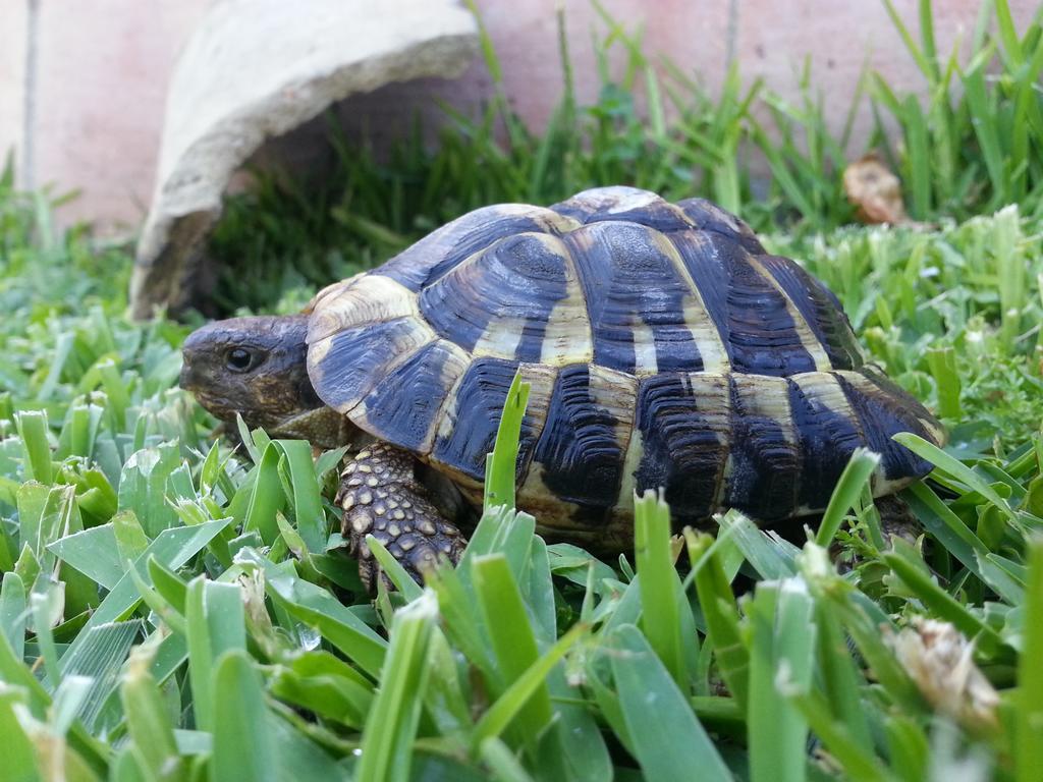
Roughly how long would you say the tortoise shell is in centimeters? 13.5
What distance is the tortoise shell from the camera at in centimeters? 26.7
